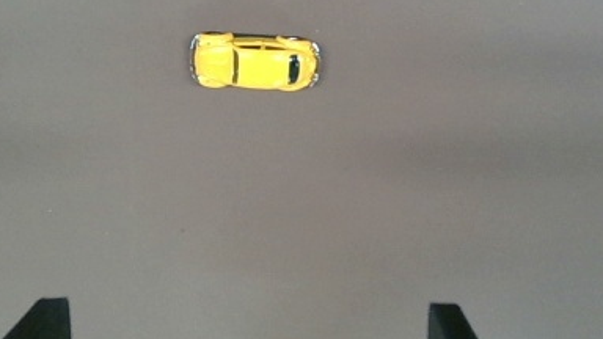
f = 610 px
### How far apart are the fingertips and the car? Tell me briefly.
357 mm, roughly.

